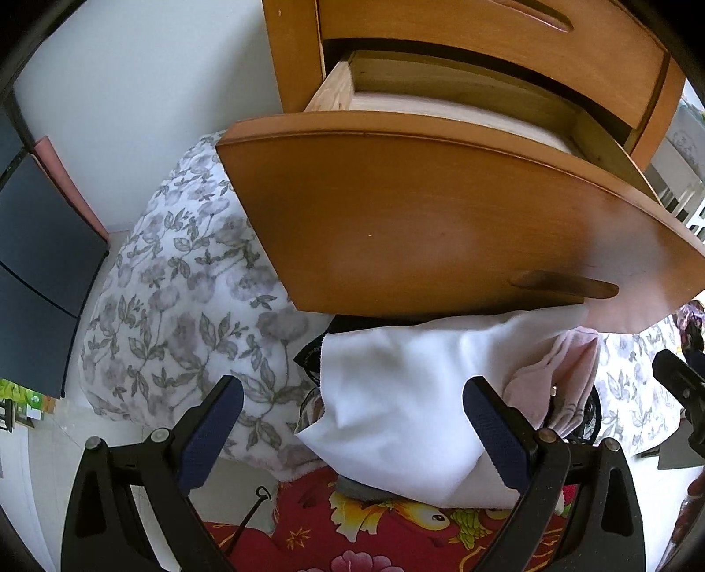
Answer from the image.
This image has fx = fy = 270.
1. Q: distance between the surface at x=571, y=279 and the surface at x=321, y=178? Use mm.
146 millimetres
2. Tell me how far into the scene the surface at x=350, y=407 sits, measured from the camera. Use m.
0.17 metres
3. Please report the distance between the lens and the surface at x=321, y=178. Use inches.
4 inches
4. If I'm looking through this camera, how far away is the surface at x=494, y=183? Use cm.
8 centimetres
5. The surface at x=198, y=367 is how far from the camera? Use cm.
31 centimetres
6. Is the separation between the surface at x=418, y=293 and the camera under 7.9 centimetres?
no
